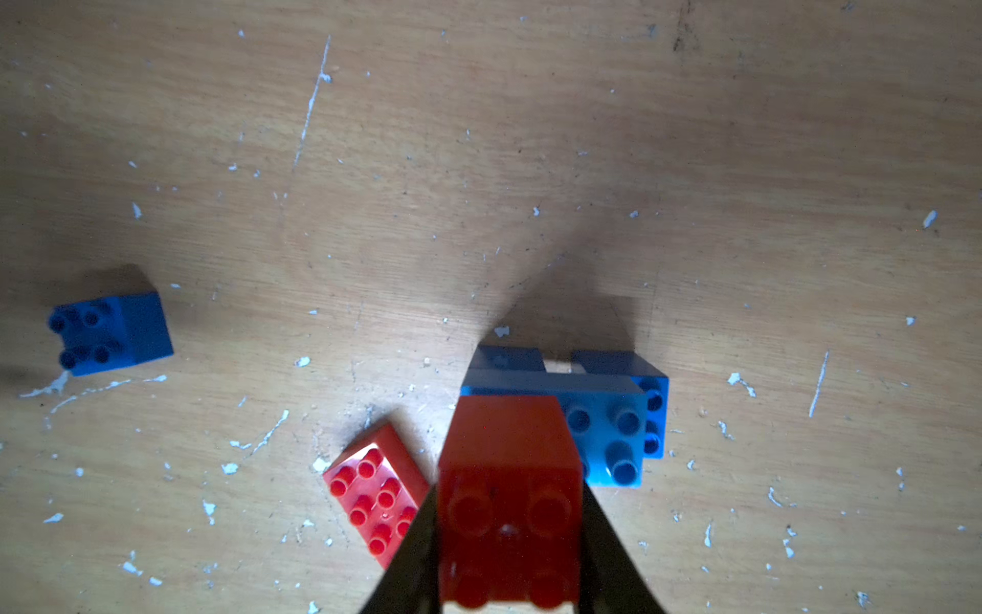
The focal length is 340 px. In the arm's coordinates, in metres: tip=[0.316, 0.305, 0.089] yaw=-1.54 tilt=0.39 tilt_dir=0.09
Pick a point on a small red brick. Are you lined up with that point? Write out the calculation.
Small red brick: pixel (508, 467)
Going straight down, the gripper lands at: (499, 501)
Gap right in the image ≈ 0.003 m
Gap up in the image ≈ 0.022 m
Image right, in the arm's axes = (cos(yaw), sin(yaw)) = (cos(-1.54), sin(-1.54)) = (0.031, -1.000)
Image up, in the arm's axes = (-sin(yaw), cos(yaw)) = (1.000, 0.031)
Move = gap right × image right + gap up × image up = 0.003 × (0.031, -1.000) + 0.022 × (1.000, 0.031) = (0.022, -0.002) m
New position = tip + move = (0.316, 0.305) + (0.022, -0.002) = (0.338, 0.303) m
Length of the move = √(0.022² + (-0.002)²) = 0.022 m
Lined up (within 0.02 m)? 0.022 ≥ 0.02, so no
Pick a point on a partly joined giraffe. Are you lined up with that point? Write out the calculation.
Partly joined giraffe: pixel (605, 426)
Going straight down, the gripper lands at: (499, 501)
Gap right in the image ≈ 0.034 m
Gap up in the image ≈ 0.012 m
Image right, in the arm's axes = (cos(yaw), sin(yaw)) = (cos(-1.54), sin(-1.54)) = (0.031, -1.000)
Image up, in the arm's axes = (-sin(yaw), cos(yaw)) = (1.000, 0.031)
Move = gap right × image right + gap up × image up = 0.034 × (0.031, -1.000) + 0.012 × (1.000, 0.031) = (0.013, -0.034) m
New position = tip + move = (0.316, 0.305) + (0.013, -0.034) = (0.329, 0.271) m
Length of the move = √(0.013² + (-0.034)²) = 0.036 m
Lined up (within 0.02 m)? 0.036 ≥ 0.02, so no
